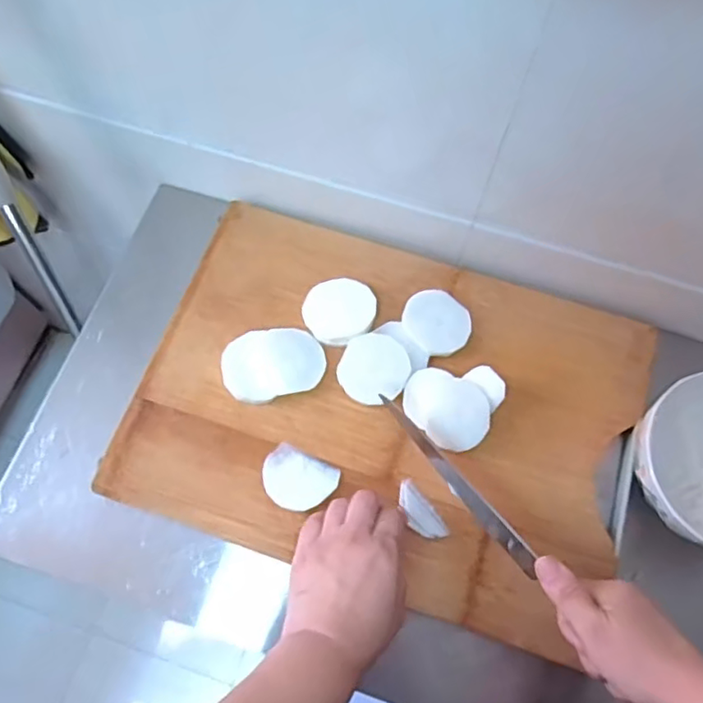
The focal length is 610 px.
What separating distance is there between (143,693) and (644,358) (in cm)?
113.2

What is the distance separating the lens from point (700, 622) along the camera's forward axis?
1.851 feet

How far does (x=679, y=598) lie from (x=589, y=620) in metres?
0.232

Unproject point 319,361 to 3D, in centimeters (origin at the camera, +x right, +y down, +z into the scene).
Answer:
(-3.0, 1.0, 56.9)

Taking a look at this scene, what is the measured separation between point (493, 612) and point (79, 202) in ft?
2.286

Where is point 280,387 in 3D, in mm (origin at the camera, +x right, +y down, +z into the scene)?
(-65, 33, 557)

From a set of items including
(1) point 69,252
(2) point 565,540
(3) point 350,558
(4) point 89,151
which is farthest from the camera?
(1) point 69,252

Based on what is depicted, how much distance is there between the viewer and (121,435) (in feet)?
1.812

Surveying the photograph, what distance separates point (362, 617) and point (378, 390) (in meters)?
0.210

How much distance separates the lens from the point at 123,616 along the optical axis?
1244 millimetres

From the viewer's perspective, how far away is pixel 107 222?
2.690 feet

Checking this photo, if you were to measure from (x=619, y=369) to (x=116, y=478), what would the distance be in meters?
0.475

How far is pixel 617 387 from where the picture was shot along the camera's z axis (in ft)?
1.884

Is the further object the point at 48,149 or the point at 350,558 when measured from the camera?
the point at 48,149

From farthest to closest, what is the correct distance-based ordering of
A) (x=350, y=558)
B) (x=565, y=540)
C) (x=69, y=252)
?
(x=69, y=252)
(x=565, y=540)
(x=350, y=558)

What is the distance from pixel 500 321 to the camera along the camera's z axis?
0.591m

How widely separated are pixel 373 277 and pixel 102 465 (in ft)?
1.008

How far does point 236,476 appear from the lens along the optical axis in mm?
541

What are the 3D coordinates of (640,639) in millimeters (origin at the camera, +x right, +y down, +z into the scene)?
(180, 180, 380)

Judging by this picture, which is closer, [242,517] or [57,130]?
[242,517]

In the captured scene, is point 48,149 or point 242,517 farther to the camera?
point 48,149

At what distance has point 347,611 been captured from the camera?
39.3 centimetres

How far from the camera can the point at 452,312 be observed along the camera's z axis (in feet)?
1.913
